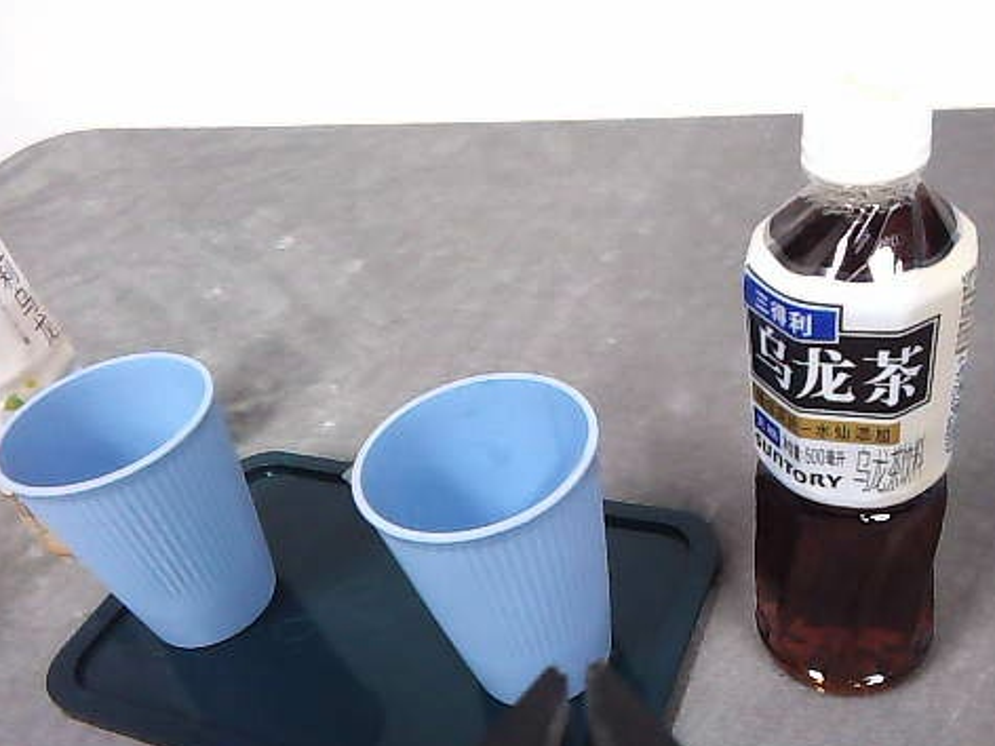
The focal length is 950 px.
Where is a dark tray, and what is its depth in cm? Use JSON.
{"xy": [340, 698], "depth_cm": 37.6}
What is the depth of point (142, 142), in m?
0.893
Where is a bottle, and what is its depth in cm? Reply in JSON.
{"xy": [861, 270], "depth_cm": 22.5}
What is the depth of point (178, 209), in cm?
76.8
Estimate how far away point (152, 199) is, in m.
0.792
